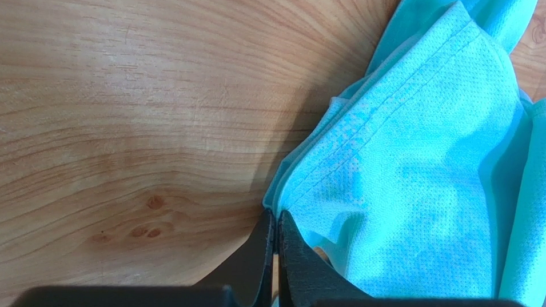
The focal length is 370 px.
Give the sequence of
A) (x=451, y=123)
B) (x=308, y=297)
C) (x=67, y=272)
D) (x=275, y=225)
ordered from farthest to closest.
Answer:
(x=451, y=123), (x=275, y=225), (x=67, y=272), (x=308, y=297)

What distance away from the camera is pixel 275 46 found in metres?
0.123

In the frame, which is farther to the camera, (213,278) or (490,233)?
(490,233)

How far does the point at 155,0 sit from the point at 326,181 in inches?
3.34

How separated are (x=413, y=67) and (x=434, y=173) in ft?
0.159

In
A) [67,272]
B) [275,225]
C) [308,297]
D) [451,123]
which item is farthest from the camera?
[451,123]

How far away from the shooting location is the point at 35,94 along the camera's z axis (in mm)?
85

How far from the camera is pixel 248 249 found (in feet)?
0.335

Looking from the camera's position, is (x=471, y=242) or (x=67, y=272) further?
(x=471, y=242)

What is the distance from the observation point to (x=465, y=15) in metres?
0.144

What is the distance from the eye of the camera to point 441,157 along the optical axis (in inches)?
6.34

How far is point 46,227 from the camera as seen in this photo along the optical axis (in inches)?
3.81

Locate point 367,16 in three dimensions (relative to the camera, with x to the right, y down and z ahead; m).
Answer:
(0.036, -0.053, 0.145)

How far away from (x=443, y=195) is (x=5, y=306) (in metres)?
0.160

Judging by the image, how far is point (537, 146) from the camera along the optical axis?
0.519 feet

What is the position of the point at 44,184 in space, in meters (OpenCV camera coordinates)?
(-0.057, 0.008, 0.093)

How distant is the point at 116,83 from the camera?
0.314 ft

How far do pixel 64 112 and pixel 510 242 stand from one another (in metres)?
0.173

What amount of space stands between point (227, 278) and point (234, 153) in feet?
0.178

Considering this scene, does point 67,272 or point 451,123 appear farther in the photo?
point 451,123

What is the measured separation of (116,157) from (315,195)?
74mm

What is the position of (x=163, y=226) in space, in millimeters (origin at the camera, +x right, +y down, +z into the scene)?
(-36, 24, 120)

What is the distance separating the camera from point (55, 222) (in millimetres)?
98
